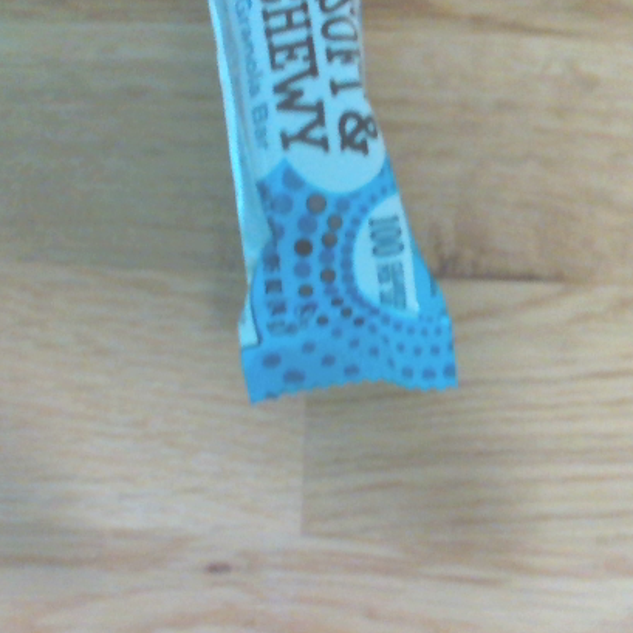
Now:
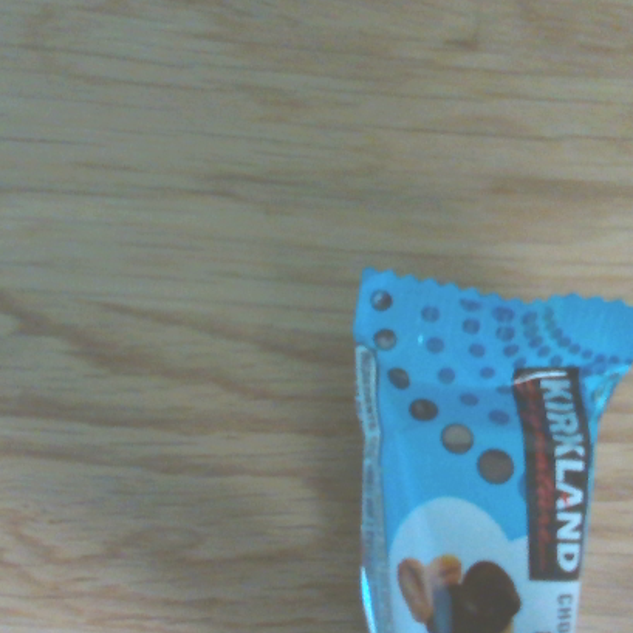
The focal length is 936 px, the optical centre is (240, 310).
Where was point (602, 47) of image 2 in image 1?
out of view
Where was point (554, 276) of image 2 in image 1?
out of view
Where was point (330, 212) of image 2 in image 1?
out of view
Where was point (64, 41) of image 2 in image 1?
out of view
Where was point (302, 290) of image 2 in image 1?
out of view
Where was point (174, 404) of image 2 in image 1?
out of view
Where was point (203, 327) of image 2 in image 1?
out of view
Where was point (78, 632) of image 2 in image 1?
[76, 37]
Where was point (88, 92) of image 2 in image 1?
out of view
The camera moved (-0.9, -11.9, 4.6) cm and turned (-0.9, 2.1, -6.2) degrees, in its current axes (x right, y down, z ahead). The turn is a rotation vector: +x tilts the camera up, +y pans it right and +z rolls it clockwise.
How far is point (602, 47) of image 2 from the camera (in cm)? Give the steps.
In image 1: out of view, so can't triangulate
Estimated depth: about 16.9 cm
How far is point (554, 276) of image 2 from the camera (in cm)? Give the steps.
In image 1: out of view, so can't triangulate
Estimated depth: about 16.5 cm
